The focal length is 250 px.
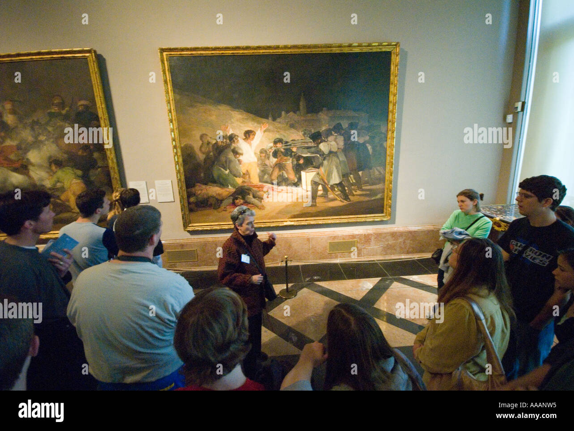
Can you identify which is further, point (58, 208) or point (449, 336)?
point (58, 208)

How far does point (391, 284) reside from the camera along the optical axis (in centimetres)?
459

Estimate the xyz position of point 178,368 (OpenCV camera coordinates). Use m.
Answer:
(-0.69, 0.97, 1.60)

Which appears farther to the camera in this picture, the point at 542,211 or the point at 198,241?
the point at 198,241

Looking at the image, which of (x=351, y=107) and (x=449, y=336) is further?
(x=351, y=107)

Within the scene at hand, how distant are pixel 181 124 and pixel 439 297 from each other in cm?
483

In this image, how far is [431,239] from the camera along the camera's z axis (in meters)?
5.60

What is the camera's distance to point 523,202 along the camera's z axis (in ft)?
7.44

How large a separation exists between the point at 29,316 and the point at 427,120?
20.0ft

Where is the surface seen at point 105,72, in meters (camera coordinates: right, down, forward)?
(-3.26, -2.58, 4.52)

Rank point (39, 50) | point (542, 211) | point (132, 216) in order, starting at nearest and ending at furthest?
point (132, 216)
point (542, 211)
point (39, 50)

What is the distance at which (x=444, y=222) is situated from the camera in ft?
18.6

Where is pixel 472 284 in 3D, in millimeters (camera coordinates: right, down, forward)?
(1175, 438, 1584)

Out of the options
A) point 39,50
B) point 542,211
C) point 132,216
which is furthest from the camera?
point 39,50

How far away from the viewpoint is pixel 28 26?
4.29 m

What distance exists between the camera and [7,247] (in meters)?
1.74

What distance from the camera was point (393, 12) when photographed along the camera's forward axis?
4.56 meters

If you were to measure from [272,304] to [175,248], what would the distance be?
8.26ft

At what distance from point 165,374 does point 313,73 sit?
490 centimetres

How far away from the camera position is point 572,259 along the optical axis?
166 centimetres

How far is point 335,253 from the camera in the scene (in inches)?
219

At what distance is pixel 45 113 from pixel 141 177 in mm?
1860

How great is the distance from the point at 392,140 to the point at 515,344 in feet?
13.3
